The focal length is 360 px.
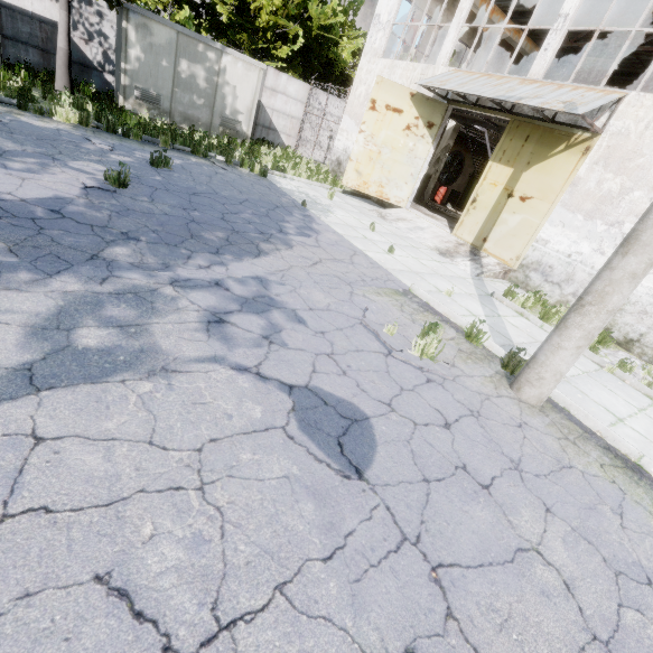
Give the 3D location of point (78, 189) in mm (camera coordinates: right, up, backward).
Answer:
(-4199, 2309, -6185)

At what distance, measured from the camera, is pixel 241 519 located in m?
2.30

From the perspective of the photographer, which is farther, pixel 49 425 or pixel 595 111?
pixel 595 111

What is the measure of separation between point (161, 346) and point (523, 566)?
3.61 metres

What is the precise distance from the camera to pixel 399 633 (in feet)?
6.65

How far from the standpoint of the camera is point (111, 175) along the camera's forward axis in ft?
22.1

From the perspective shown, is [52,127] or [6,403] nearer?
[6,403]

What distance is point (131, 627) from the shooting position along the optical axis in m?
1.68

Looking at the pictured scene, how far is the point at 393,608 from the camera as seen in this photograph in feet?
6.99

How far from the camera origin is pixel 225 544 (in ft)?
7.00

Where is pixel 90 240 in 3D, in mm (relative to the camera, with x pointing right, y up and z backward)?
(-3136, 1138, -4815)

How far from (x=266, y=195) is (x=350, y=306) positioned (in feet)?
20.6

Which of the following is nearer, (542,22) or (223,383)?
(223,383)

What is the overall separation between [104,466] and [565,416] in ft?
18.2

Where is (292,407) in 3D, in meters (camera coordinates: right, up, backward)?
(-0.32, -0.76, -3.36)

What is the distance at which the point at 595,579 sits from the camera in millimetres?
2795

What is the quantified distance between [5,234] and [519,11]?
2452 cm

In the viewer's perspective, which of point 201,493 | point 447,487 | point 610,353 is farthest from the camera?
point 610,353

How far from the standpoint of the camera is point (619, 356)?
8485 mm

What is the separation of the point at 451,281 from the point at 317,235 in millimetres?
3637

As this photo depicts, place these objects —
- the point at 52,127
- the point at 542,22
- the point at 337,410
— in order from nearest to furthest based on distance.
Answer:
the point at 337,410
the point at 52,127
the point at 542,22

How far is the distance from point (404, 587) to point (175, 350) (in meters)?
2.76

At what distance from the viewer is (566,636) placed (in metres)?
2.33
